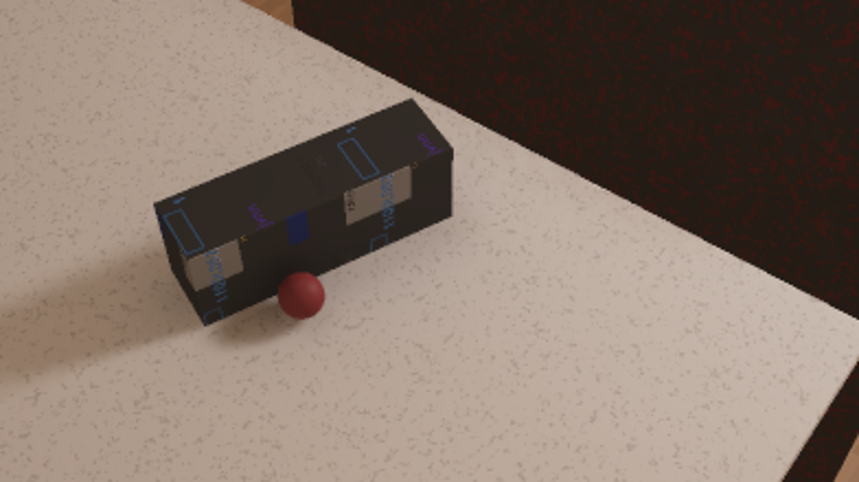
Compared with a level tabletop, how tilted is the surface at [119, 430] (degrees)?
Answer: 0
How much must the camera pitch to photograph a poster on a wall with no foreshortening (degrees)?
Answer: 51
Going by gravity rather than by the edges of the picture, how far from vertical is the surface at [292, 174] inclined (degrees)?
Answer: 90
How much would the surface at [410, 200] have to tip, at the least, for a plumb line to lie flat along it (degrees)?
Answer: 0
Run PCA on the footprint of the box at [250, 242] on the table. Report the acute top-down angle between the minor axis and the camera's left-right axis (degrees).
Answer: 60
